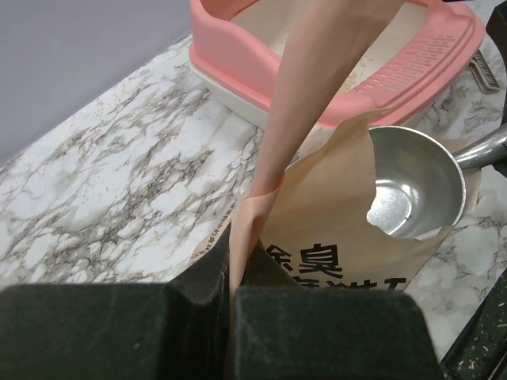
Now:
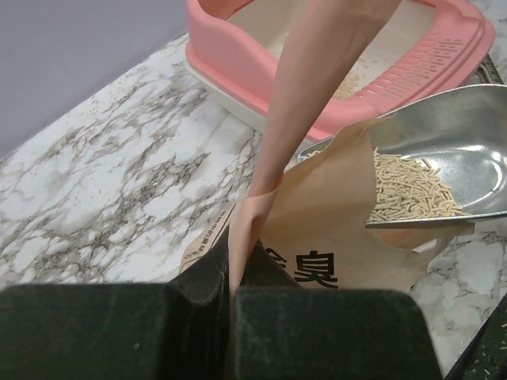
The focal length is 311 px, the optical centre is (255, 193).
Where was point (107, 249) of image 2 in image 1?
[116, 244]
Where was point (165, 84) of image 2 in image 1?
[168, 85]
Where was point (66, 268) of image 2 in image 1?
[76, 263]
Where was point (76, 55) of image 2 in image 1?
[81, 59]
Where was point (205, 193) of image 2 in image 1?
[210, 188]
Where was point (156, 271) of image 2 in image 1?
[165, 263]
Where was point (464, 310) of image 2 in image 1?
[462, 291]
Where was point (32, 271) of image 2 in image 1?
[43, 267]
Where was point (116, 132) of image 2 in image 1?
[122, 132]
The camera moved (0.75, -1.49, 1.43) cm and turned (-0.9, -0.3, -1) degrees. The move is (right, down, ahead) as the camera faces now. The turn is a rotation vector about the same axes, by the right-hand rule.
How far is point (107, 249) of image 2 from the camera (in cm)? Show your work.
Same point in image 1: (116, 244)
Lens distortion: small
With the camera's turn undone = (116, 244) rotated by (0.9, 0.3, 1) degrees = (117, 236)
Shift in y = 236 - 249 = -13 px
Pixels from centre = 236 - 193 = 43 px
Depth = (focal length × move down - pixels from centre × move ahead) / shift = (311 × (-1.49) - 43 × 1.43) / (-13) = (-463.39 - 61.49) / (-13) = -524.88 / (-13) = 40.4 cm
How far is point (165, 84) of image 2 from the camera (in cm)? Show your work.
Same point in image 1: (168, 85)
Lens distortion: small
With the camera's turn undone = (168, 85) rotated by (0.9, 0.3, 1) degrees = (171, 78)
Shift in x = 171 - 165 = 6 px, too small to triangulate
Estimated depth ≈ 58.4 cm
